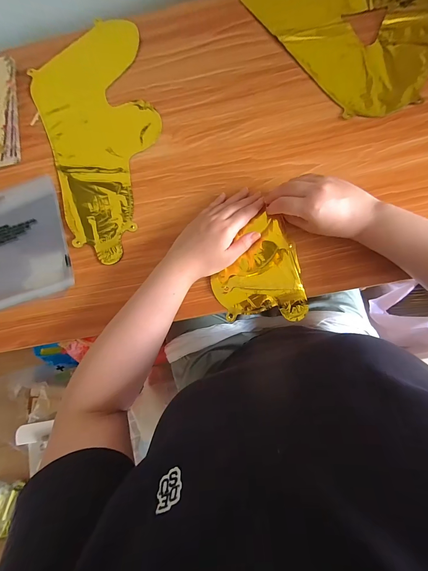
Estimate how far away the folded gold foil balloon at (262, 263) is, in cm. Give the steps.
Opposite edges: (260, 213), (260, 313)
Real span ≈ 14.6 cm
Span in the image = 313 - 213 = 100 px
Focal length ≈ 260 px
Depth = focal length · real span / span in the image = 260 · 14.6 / 100 = 38.0 cm
